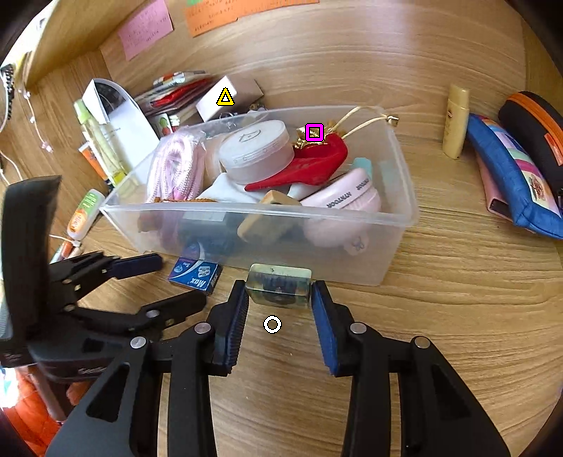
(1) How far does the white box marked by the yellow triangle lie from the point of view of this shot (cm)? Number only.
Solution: 23.8
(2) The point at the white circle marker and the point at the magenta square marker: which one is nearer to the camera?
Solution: point at the white circle marker
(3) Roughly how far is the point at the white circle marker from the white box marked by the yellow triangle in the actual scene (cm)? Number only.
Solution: 26.9
